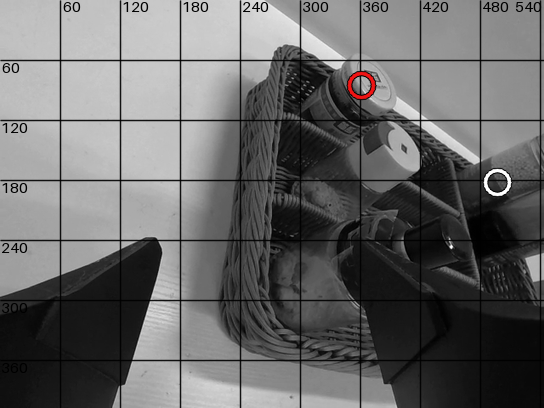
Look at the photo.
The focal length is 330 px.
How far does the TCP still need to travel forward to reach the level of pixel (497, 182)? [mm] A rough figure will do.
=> 185
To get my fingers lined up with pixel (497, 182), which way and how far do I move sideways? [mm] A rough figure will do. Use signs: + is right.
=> 276
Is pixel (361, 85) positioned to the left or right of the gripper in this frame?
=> right
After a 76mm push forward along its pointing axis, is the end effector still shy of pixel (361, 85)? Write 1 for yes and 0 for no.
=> 1
